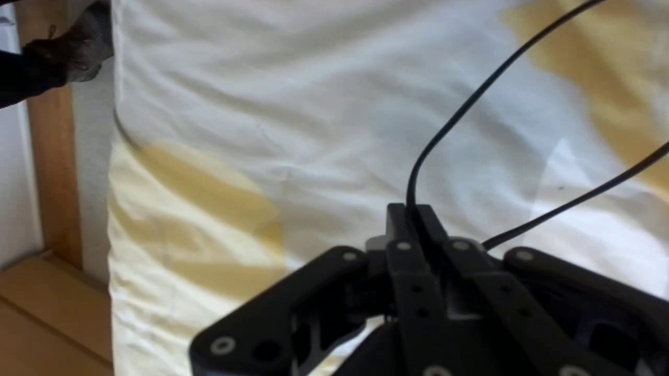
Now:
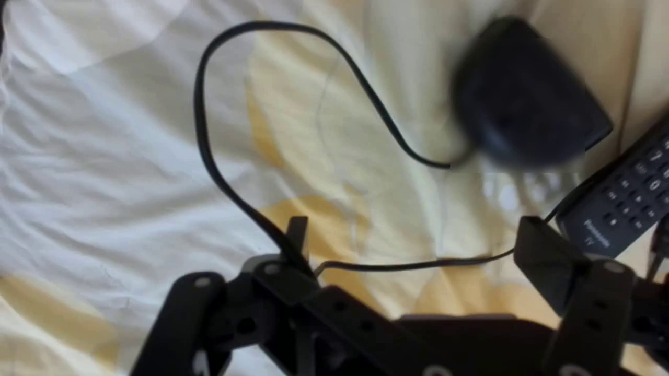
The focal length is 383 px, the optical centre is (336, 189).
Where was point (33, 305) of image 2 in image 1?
[179, 179]
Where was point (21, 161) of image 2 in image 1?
out of view
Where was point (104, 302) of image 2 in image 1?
[261, 173]
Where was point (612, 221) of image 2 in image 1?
out of view
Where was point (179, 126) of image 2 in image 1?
out of view
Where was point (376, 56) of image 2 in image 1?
out of view
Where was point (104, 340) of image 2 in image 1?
[263, 219]
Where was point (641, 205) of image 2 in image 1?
out of view
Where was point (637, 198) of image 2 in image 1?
out of view
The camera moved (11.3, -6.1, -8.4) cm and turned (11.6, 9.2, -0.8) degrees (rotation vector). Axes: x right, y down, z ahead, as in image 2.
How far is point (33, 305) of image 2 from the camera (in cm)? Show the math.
In image 1: (179, 179)
Lens distortion: small
With the camera's turn undone = (179, 179) rotated by (-11.6, -9.2, 0.8) degrees = (98, 257)
Parallax in x = 98 - 33 = 65 px
Pixels from centre = 98 - 336 = -238 px
Depth = (focal length · move right - pixels from centre · move ahead) / parallax = (383 · 11.3 - (-238) · (-8.4)) / 65 = (4327.9 - 1999.2) / 65 = 2328.7 / 65 = 35.8 cm
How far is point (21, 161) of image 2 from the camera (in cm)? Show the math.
In image 1: out of view, so can't triangulate
Depth by eye ≈ 33.3 cm
